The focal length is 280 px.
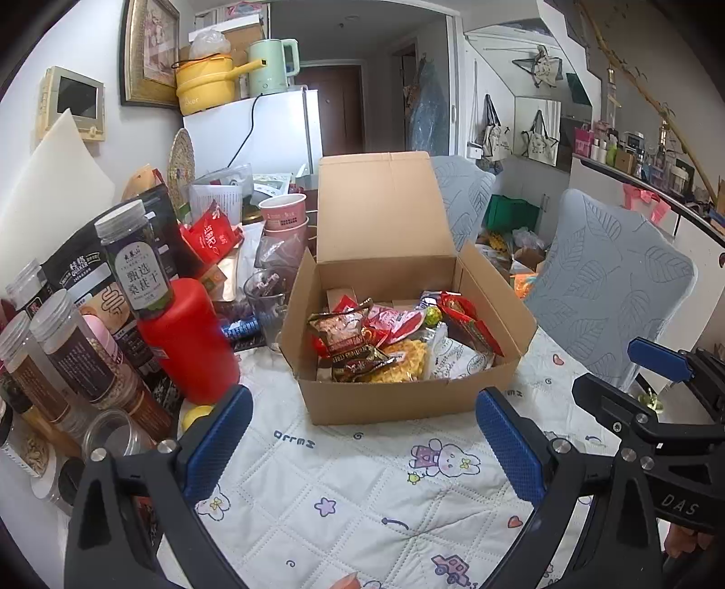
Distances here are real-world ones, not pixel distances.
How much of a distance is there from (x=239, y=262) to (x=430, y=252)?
0.33 m

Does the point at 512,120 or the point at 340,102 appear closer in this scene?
the point at 512,120

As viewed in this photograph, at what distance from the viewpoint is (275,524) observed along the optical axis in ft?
0.66

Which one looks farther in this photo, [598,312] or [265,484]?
[598,312]

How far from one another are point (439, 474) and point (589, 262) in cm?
63.4

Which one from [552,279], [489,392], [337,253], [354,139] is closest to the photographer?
[489,392]

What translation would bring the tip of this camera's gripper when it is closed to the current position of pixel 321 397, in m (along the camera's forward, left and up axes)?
(0.130, 0.038, -0.054)

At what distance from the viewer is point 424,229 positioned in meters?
0.45

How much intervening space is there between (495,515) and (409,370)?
0.616ft

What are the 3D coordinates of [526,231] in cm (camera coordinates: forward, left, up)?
(174.2, -122.2, 55.6)

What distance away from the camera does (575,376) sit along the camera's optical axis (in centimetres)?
31.3

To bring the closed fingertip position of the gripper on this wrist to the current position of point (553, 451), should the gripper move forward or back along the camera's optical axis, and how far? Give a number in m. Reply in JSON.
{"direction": "back", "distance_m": 0.071}

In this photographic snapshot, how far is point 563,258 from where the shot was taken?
0.59 m

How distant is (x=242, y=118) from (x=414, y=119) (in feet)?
5.20

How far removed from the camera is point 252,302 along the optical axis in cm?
40.2

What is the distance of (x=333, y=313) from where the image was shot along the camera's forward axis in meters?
0.32

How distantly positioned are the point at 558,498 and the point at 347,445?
0.26 meters

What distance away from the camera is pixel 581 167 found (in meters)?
1.08

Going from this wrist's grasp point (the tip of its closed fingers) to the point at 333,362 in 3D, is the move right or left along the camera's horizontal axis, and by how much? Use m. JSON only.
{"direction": "left", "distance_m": 0.030}

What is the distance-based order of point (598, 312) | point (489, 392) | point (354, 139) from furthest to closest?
point (354, 139)
point (598, 312)
point (489, 392)

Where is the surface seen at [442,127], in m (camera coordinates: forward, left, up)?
(1.680, -0.600, 1.314)

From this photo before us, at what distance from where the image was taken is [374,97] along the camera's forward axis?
108.13 inches

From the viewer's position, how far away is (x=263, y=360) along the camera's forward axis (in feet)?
1.25

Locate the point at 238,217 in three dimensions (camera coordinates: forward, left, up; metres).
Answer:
(0.523, 0.256, 0.186)

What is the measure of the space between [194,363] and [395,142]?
10.452ft

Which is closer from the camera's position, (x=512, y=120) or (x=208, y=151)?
(x=208, y=151)

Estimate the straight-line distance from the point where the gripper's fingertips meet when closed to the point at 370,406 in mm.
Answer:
155
